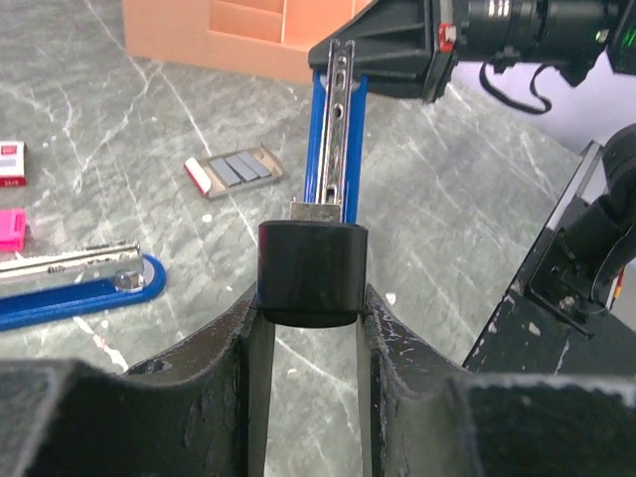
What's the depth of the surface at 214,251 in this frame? 32.7 centimetres.
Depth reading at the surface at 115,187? 34.5 centimetres.
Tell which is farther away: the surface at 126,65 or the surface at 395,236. The surface at 126,65.
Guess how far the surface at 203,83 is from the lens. 46.7 centimetres.
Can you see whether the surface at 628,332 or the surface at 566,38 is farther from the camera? The surface at 628,332.
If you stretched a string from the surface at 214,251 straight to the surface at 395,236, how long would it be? 16.1 centimetres.
